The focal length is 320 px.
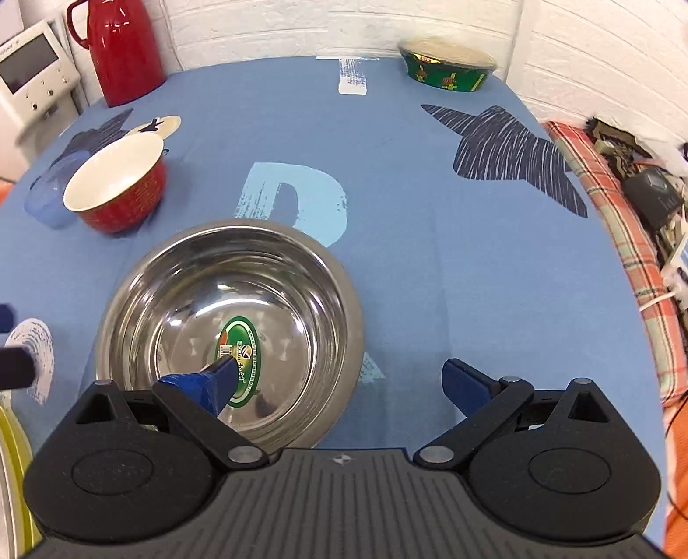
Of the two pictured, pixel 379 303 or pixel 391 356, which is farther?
pixel 379 303

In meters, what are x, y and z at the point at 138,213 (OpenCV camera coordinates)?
(-0.175, -0.056, 0.235)

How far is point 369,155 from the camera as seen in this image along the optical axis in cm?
30.7

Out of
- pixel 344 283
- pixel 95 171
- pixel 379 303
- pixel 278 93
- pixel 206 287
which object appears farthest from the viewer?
pixel 278 93

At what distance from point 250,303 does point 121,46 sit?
1.982ft

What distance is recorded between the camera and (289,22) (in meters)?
0.461

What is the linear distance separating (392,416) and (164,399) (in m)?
0.131

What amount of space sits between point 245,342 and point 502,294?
0.571 ft

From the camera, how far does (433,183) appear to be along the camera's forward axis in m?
0.283

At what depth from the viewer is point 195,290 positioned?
0.175 metres

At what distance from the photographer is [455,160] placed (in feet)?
1.002

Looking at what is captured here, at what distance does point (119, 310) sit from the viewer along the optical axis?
145 millimetres

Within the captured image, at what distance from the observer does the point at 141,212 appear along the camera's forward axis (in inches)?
9.33

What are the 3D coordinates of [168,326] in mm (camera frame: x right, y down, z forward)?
(-101, 27, 167)

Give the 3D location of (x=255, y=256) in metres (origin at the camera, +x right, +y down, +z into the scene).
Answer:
(-0.048, -0.012, 0.173)

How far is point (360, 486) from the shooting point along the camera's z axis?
48 mm

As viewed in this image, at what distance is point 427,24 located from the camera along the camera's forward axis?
0.448 metres

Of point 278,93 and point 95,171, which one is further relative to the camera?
point 278,93

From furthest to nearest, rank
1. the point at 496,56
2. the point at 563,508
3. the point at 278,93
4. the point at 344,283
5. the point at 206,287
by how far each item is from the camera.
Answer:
the point at 496,56 → the point at 278,93 → the point at 206,287 → the point at 344,283 → the point at 563,508

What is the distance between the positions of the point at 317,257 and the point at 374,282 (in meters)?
0.072

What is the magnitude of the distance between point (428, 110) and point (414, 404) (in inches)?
14.13

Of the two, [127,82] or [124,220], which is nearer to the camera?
[124,220]

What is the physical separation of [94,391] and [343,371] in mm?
94
